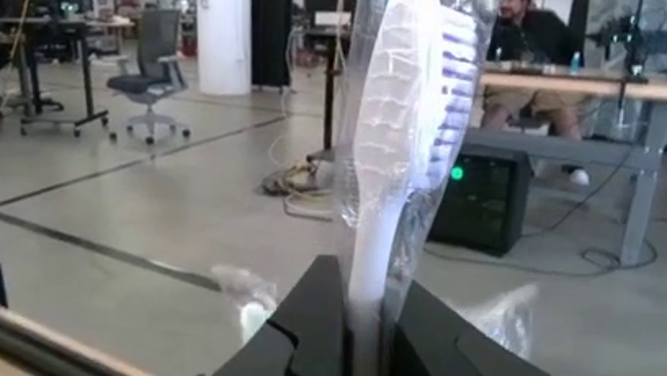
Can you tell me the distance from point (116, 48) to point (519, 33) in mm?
4119

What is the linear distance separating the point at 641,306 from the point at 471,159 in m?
0.947

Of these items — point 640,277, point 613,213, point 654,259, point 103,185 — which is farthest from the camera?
point 103,185

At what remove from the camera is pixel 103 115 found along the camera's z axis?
4803 millimetres

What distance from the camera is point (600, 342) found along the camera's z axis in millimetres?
2016

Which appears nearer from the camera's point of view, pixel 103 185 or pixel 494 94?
pixel 494 94

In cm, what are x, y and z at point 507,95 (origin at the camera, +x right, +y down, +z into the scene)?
(90.4, -48.2, 283.4)

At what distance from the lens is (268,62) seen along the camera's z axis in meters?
6.465

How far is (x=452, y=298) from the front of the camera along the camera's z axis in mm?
2246

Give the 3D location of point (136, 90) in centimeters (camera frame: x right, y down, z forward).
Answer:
(-166.8, -82.1, 439.5)

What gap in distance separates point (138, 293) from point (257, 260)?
57.1 cm

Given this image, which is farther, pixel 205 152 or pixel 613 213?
pixel 205 152

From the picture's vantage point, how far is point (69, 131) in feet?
15.415

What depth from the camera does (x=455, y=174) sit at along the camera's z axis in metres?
2.682

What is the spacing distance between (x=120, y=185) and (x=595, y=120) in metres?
2.796

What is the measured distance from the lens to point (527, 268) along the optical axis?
2.554 m

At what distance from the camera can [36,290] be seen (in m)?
2.134

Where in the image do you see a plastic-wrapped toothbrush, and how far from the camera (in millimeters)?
(398, 87), 82 millimeters
